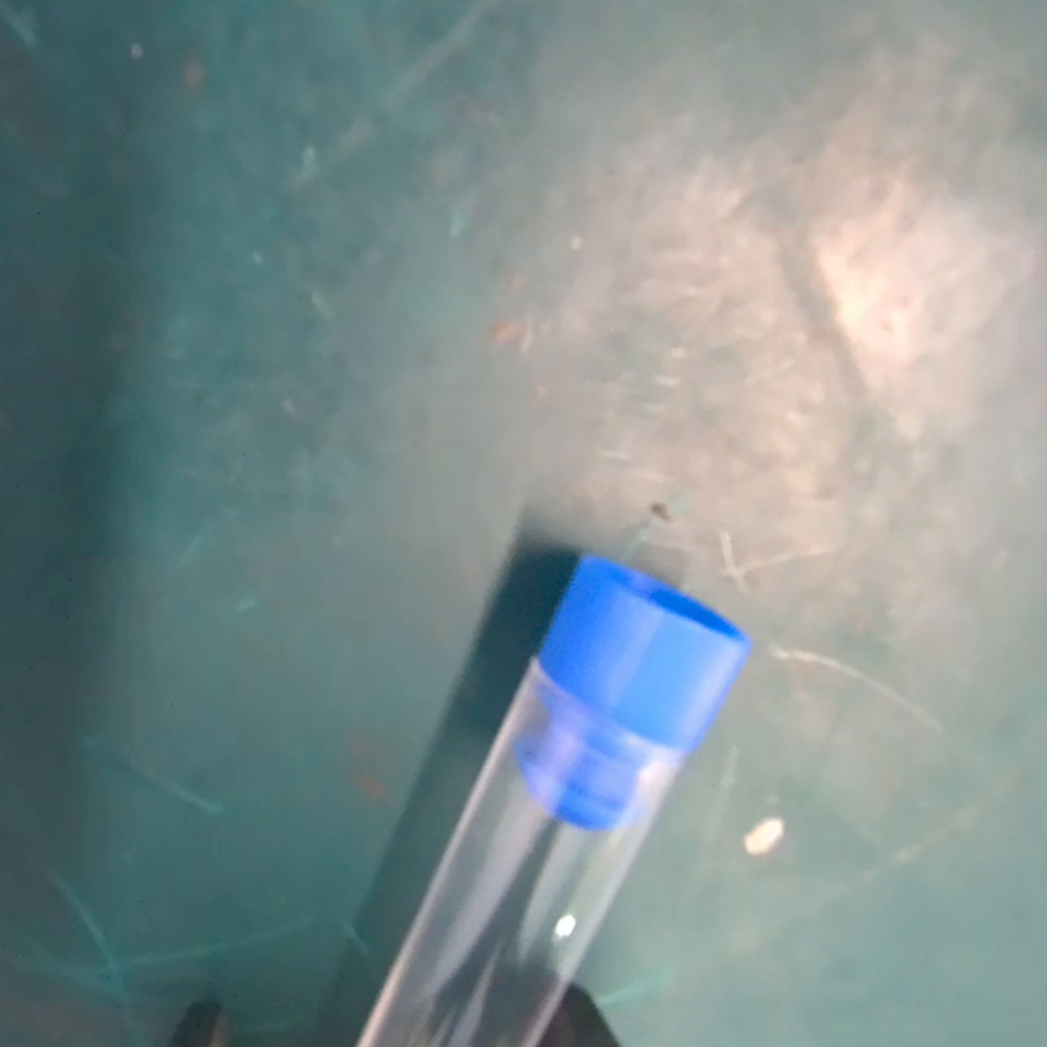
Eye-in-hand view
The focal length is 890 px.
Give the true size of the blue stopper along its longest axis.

2.3 centimetres

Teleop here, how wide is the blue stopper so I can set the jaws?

1.6 centimetres

